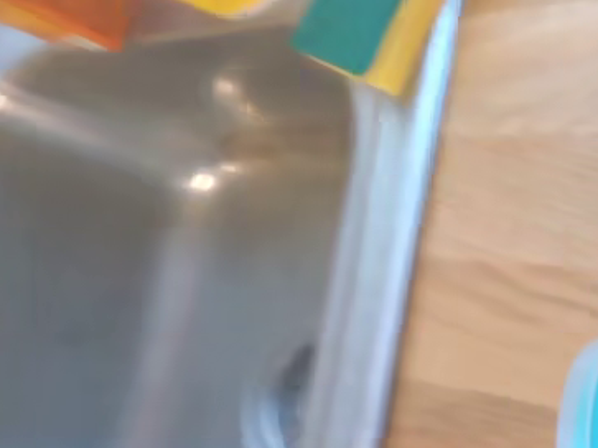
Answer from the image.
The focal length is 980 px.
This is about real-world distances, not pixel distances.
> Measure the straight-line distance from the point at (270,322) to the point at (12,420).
0.195 m.
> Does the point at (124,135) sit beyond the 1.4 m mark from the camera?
No.
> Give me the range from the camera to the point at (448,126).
0.401 m.
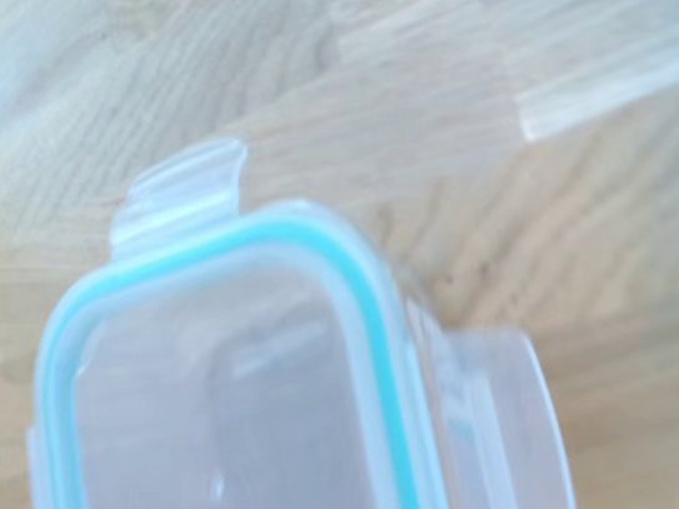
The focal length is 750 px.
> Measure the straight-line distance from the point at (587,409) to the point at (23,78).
0.280 m.
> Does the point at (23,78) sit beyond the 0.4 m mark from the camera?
No.
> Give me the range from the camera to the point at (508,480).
0.206 m.
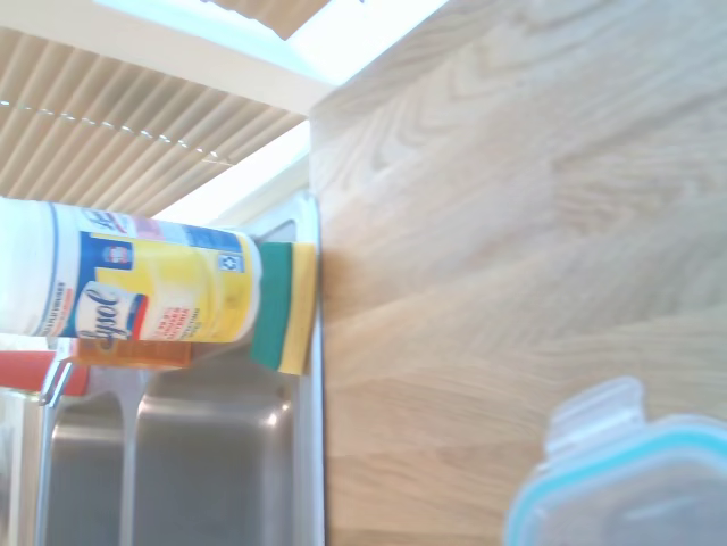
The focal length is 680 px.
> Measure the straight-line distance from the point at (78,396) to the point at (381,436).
0.717 m.
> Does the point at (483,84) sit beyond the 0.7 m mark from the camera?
No.
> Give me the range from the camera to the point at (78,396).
1.028 m.
